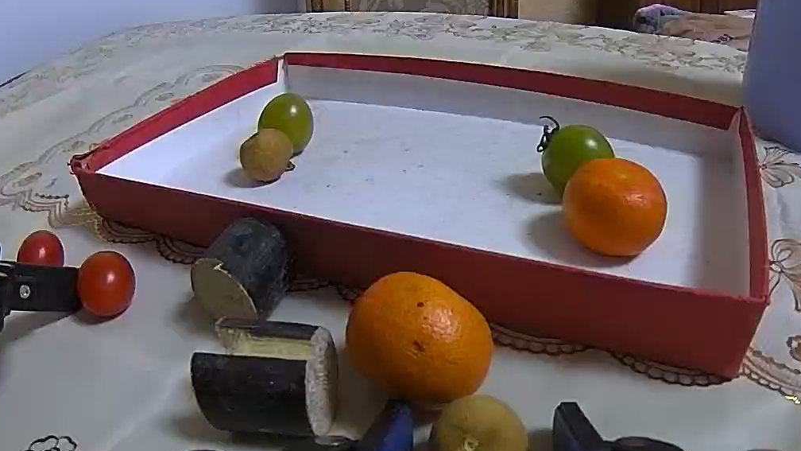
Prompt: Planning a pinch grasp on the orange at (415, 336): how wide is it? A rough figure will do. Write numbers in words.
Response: Forty-one millimetres

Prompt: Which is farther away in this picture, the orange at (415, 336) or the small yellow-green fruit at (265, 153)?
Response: The small yellow-green fruit

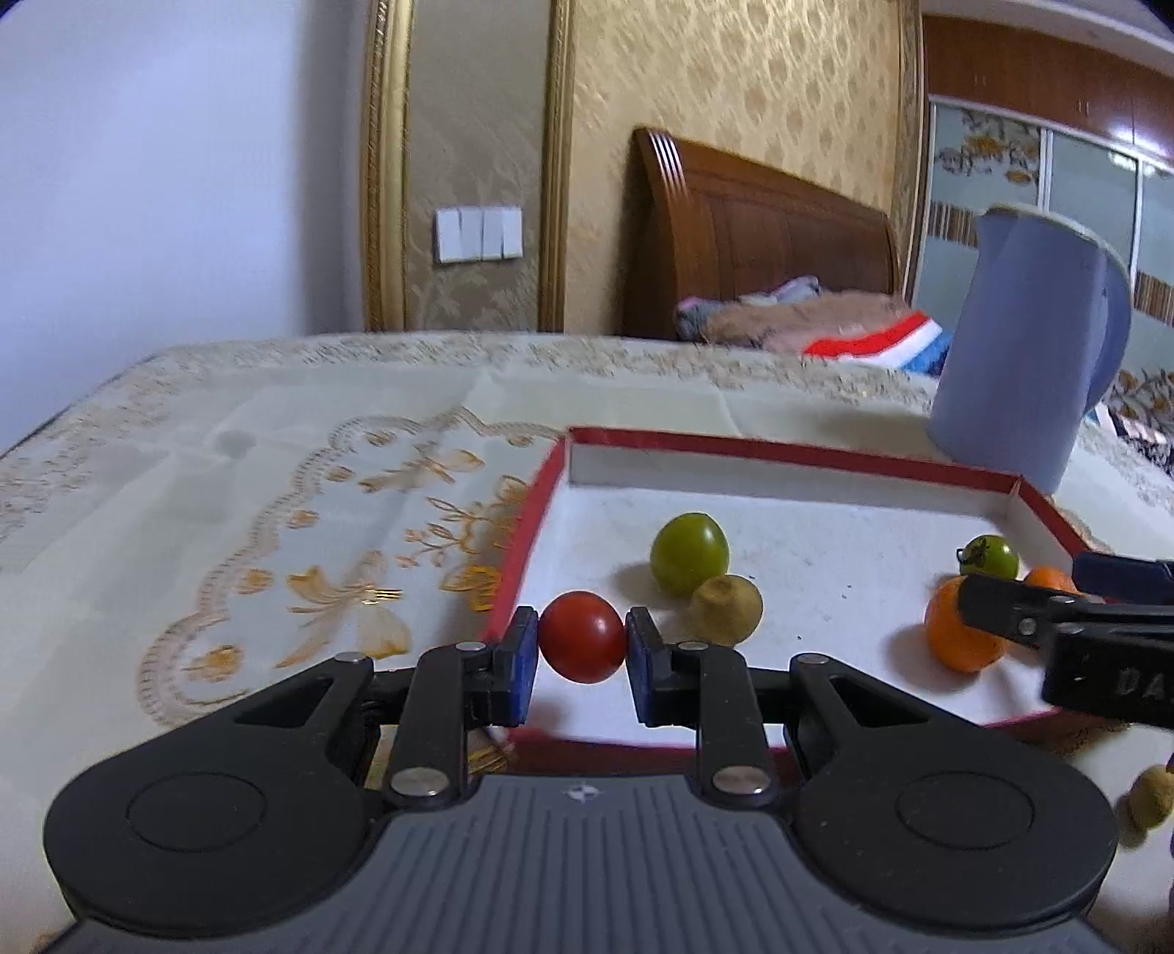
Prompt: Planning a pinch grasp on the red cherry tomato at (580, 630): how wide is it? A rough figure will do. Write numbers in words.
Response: Twenty-three millimetres

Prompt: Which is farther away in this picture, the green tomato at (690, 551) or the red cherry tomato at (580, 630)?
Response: The green tomato

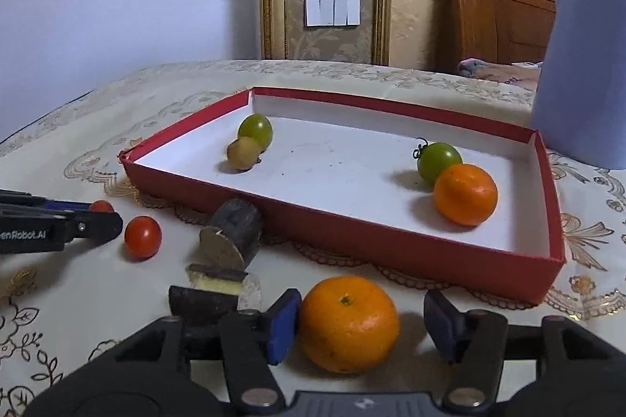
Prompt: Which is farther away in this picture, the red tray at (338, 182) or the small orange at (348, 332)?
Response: The red tray

